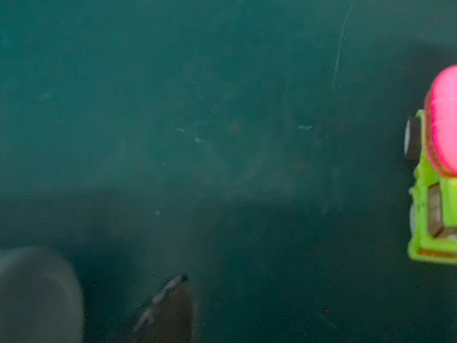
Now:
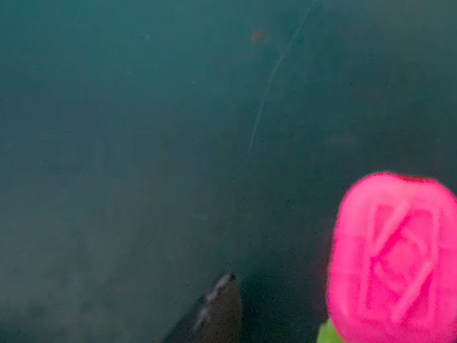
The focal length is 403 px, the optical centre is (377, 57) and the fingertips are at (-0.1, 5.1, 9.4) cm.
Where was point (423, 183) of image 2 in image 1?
out of view
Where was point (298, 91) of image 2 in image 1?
[365, 33]
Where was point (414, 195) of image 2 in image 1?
out of view
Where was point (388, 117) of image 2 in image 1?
[433, 49]
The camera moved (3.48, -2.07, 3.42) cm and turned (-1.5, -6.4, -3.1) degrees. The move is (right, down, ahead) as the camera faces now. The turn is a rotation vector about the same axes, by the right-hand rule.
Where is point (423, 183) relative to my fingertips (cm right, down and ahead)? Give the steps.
In image 1: out of view, so can't triangulate
Depth ≈ 7.8 cm
Right of the camera = (x - centre x) · depth / focal length = (423 - 377) · 7.8 / 403 = 0.9 cm
Down from the camera = (y - centre y) · depth / focal length = (183 - 57) · 7.8 / 403 = 2.4 cm
From the fingertips = (right, down, depth) - fingertips = (0.9, 2.4, 7.8) - (-0.1, 5.1, 9.4) = (1.0, -2.7, -1.6) cm
Is that point where the fingertips would close? no
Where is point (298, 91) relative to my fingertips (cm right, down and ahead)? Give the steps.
In image 1: (365, 33)
Lens distortion: small
Without the rotation = (365, 33) rotated by (1.5, 6.4, 3.1) degrees = (412, 23)
Disparity in x = 412 - 298 = 114 px
Pixels from centre = 412 - 377 = 35 px
Depth = (focal length · move right - pixels from centre · move ahead) / disparity = (403 · 3.48 - 35 · 3.42) / 114 = (1402.44 - 119.7) / 114 = 1282.74 / 114 = 11.3 cm
Right of the camera = (x - centre x) · depth / focal length = (298 - 377) · 11.3 / 403 = -2.2 cm
Down from the camera = (y - centre y) · depth / focal length = (91 - 57) · 11.3 / 403 = 1.0 cm
From the fingertips = (right, down, depth) - fingertips = (-2.2, 1.0, 11.3) - (-0.1, 5.1, 9.4) = (-2.1, -4.1, 1.9) cm
Is that point where the fingertips would close? no
